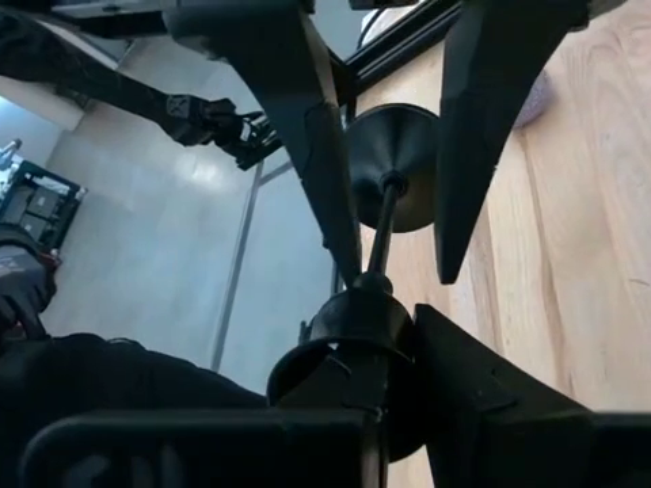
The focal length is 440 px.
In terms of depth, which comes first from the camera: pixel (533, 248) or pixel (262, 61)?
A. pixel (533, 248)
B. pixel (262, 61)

B. pixel (262, 61)

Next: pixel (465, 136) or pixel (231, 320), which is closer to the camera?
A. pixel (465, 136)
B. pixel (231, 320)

A. pixel (465, 136)

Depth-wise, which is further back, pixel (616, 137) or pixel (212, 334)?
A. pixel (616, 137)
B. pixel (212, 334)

B. pixel (212, 334)

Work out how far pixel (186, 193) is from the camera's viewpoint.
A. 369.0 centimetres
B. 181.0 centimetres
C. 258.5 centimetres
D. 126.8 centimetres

A. 369.0 centimetres

